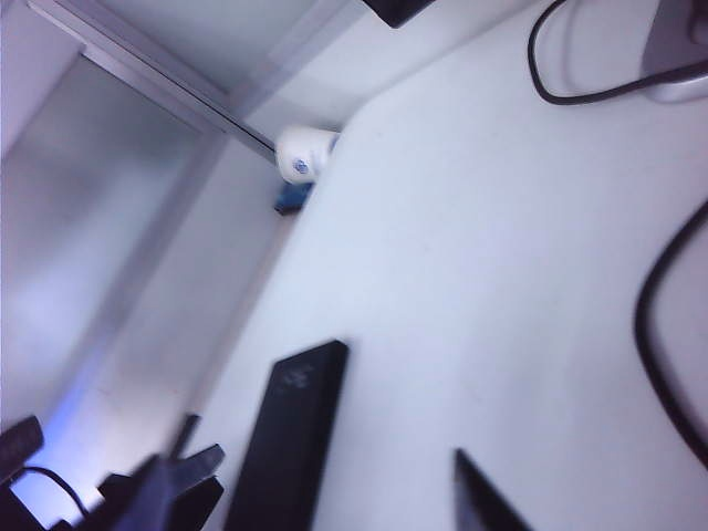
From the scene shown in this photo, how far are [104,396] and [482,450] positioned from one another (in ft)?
1.864

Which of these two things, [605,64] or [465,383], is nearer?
[465,383]

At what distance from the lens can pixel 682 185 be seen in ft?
0.645

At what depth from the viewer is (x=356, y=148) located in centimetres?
50.3

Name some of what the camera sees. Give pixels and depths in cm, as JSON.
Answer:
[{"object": "drive", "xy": [290, 437], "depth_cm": 30.8}]

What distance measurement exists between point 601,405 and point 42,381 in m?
0.650

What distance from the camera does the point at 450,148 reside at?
0.354 m

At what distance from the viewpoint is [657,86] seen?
22.8 centimetres

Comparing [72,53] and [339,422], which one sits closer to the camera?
[339,422]

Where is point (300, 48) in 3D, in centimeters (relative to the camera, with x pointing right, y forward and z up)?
(-6.3, 53.3, 22.8)

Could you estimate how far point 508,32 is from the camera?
1.220 feet

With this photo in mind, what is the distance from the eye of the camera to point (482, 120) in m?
0.338

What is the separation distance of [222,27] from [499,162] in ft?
1.393

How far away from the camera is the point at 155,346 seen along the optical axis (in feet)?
2.182

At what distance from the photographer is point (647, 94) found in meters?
0.233

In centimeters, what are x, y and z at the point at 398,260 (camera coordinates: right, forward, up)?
(2.6, 33.5, 0.2)

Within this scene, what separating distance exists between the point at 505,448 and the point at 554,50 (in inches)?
9.48

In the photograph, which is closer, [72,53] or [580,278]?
[580,278]
